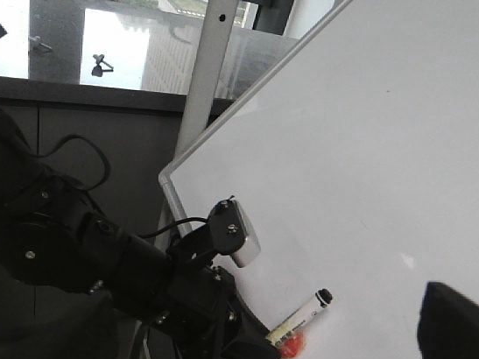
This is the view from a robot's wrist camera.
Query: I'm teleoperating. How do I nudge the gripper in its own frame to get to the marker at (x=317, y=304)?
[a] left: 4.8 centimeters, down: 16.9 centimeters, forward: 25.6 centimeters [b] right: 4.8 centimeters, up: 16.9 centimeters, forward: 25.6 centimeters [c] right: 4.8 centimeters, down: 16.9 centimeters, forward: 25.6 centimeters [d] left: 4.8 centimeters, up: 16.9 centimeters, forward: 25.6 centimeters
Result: [c]
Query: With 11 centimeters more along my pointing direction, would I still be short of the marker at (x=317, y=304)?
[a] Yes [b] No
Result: [a]
